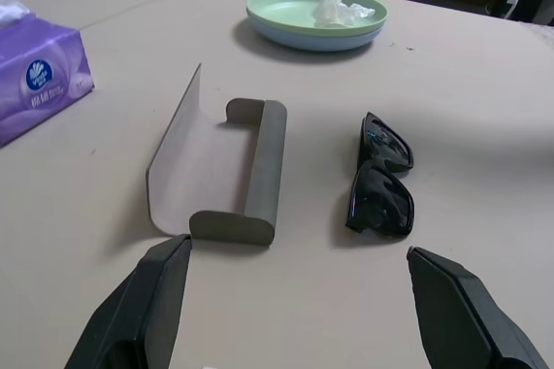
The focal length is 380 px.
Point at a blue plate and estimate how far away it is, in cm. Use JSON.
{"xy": [291, 39], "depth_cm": 46.7}
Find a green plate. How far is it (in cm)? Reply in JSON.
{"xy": [287, 15], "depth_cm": 55.5}
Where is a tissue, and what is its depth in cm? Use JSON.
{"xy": [337, 16], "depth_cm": 48.2}
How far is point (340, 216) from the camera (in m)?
0.295
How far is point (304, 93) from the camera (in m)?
0.418
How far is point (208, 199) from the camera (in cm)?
29.7
